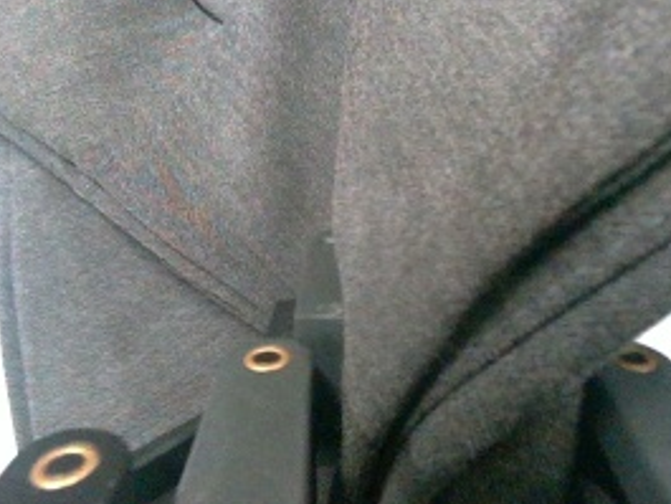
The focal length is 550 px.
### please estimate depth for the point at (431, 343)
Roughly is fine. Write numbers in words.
Sixty-three millimetres.

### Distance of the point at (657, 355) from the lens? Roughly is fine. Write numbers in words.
Seventy-two millimetres.

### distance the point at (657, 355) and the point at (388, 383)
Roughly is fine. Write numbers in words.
Thirty-seven millimetres.

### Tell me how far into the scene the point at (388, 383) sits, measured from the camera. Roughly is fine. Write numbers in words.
Sixty-eight millimetres.

